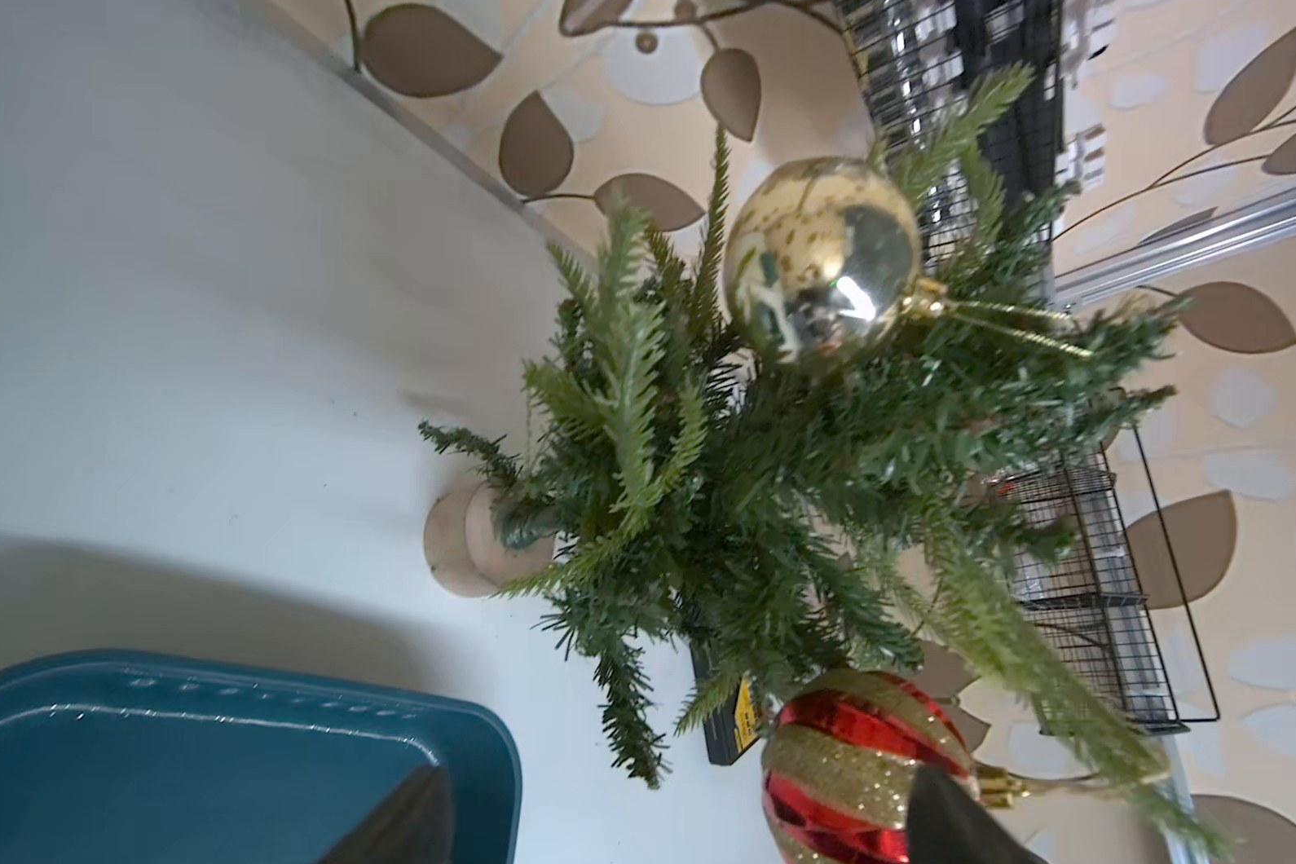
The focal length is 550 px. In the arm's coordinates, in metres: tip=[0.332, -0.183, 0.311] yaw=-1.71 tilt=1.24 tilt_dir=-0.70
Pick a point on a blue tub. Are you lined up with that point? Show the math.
Blue tub: pixel (125, 794)
Where the gripper would land if lowered vertically: (129, 787)
Error right in the picture ≈ -0.001 m
Error up in the picture ≈ -0.003 m
Picture right, in the arm's axes = (cos(yaw), sin(yaw)) = (cos(-1.71), sin(-1.71)) = (-0.139, -0.990)
Picture up, in the arm's axes = (-sin(yaw), cos(yaw)) = (0.990, -0.139)
Move = error right × picture right + error up × picture up = -0.001 × (-0.139, -0.990) + (-0.003) × (0.990, -0.139) = (-0.003, 0.001) m
New position = tip + move = (0.332, -0.183) + (-0.003, 0.001) = (0.329, -0.182) m
Length of the move = √((-0.003)² + 0.001²) = 0.003 m
Lined up (within 0.02 m)? 0.003 < 0.02, so yes
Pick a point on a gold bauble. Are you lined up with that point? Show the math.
Gold bauble: pixel (826, 240)
Where the gripper would land if lowered vertically: (129, 787)
Error right in the picture ≈ 0.019 m
Error up in the picture ≈ 0.124 m
Picture right, in the arm's axes = (cos(yaw), sin(yaw)) = (cos(-1.71), sin(-1.71)) = (-0.139, -0.990)
Picture up, in the arm's axes = (-sin(yaw), cos(yaw)) = (0.990, -0.139)
Move = error right × picture right + error up × picture up = 0.019 × (-0.139, -0.990) + 0.124 × (0.990, -0.139) = (0.120, -0.036) m
New position = tip + move = (0.332, -0.183) + (0.120, -0.036) = (0.452, -0.219) m
Length of the move = √(0.120² + (-0.036)²) = 0.125 m
Lined up (within 0.02 m)? 0.125 ≥ 0.02, so no
